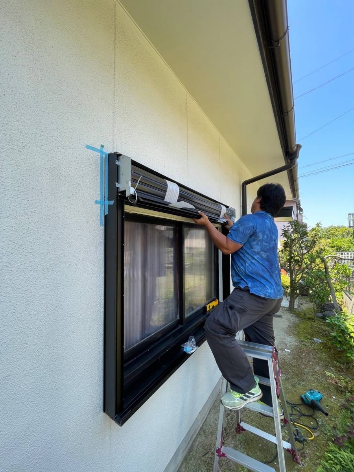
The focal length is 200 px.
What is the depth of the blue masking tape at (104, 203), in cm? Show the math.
Endpoints: (94, 202), (113, 203)
True size ≈ 10.2 cm
Apparent size = √((113 − 94)² + (203 − 202)²) = 19 px
Distance from the camera = focal length × true size ÷ apparent size = 200 × 10.2 ÷ 19 = 107.4 cm
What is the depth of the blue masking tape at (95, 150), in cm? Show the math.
Endpoints: (86, 144), (107, 153)
True size ≈ 12.7 cm
Apparent size = √((107 − 86)² + (153 − 144)²) = 23 px
Distance from the camera = focal length × true size ÷ apparent size = 200 × 12.7 ÷ 23 = 110.4 cm
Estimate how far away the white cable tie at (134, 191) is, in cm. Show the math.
Endpoints: (140, 175), (134, 202)
True size ≈ 15.9 cm
Apparent size = √((140 − 134)² + (202 − 175)²) = 28 px
Distance from the camera = focal length × true size ÷ apparent size = 200 × 15.9 ÷ 28 = 113.6 cm
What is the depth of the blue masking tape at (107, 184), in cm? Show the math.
Endpoints: (108, 154), (108, 213)
True size ≈ 32.8 cm
Apparent size = 213 − 154 = 59 px
Distance from the camera = focal length × true size ÷ apparent size = 200 × 32.8 ÷ 59 = 111.2 cm
